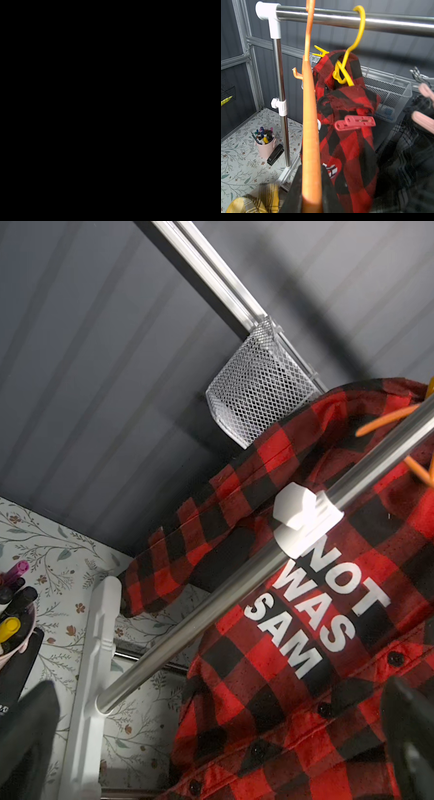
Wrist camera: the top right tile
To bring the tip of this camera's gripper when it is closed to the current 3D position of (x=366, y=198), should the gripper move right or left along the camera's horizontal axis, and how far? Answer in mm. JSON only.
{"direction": "right", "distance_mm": 58}

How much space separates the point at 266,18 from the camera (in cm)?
23.4

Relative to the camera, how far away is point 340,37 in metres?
0.480

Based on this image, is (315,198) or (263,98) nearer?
(315,198)

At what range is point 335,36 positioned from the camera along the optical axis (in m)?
0.483

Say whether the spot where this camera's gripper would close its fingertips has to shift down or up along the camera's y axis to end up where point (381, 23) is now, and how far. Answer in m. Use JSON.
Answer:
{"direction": "up", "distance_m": 0.160}

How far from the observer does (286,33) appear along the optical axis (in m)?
0.554

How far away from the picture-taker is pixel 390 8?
39.2 centimetres

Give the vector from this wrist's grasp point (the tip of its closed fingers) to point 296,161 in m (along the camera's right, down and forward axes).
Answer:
(-0.152, 0.221, 0.520)

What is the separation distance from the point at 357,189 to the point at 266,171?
565 mm

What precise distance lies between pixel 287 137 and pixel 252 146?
37.1 centimetres

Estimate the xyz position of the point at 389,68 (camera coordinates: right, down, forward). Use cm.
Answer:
(22.9, -13.6, 48.0)

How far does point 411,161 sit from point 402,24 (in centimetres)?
20.1

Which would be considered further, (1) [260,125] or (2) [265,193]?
(1) [260,125]

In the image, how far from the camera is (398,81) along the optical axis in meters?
0.469

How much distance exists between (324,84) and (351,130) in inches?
4.40

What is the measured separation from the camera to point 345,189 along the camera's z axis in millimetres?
183

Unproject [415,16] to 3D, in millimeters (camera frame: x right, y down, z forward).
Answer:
(113, -108, 167)

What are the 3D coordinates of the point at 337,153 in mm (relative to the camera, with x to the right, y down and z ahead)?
(16, 76, 213)

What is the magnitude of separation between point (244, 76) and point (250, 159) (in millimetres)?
468

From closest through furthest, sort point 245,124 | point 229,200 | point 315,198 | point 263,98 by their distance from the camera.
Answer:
point 315,198 → point 229,200 → point 245,124 → point 263,98

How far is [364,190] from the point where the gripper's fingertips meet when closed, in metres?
0.098

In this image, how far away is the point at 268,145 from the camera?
1.842ft

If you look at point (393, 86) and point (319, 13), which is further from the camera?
point (393, 86)

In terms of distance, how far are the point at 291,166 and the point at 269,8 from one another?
0.584m

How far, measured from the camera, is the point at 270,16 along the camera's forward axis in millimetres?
224

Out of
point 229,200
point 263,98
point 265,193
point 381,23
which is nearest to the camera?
point 381,23
